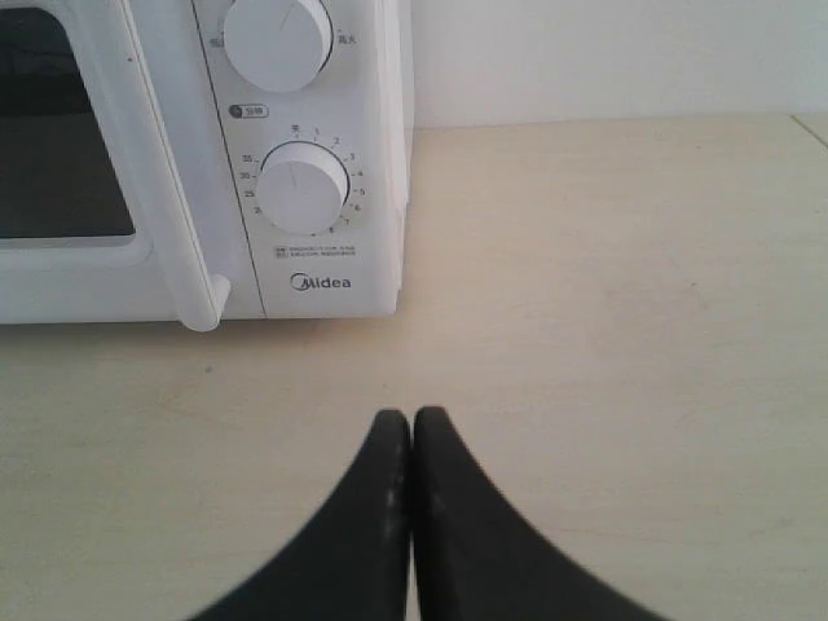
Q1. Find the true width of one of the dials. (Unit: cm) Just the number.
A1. 4.5

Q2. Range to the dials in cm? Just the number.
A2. 31.9

